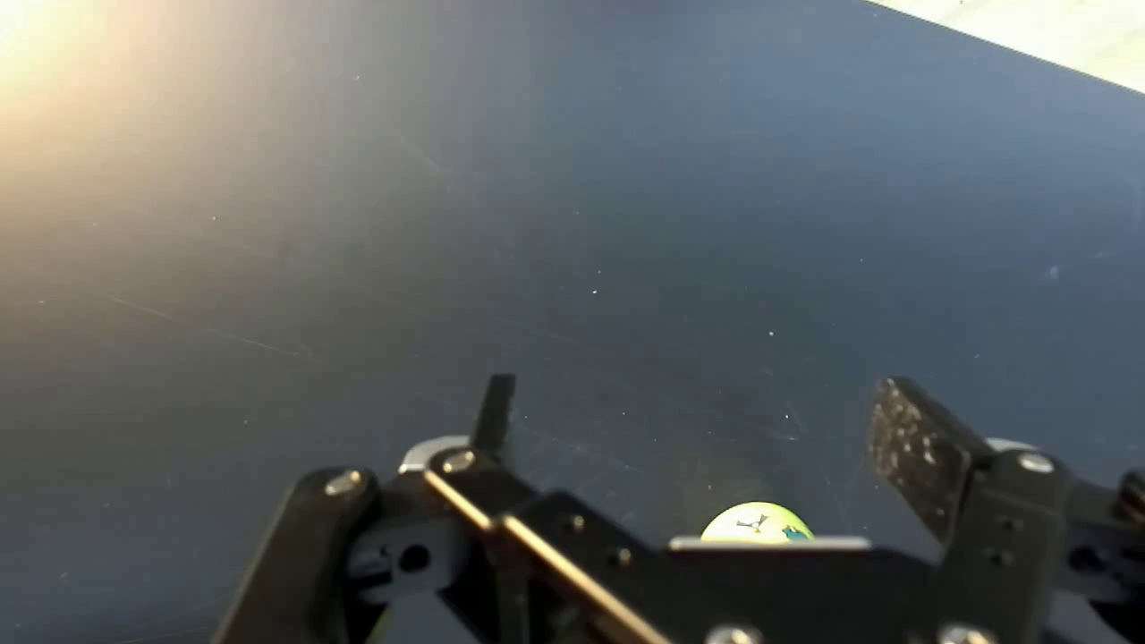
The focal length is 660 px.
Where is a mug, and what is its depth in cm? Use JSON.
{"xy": [756, 521], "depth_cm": 44.7}
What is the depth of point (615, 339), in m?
0.430
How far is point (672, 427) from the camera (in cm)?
44.6
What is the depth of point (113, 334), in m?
0.409
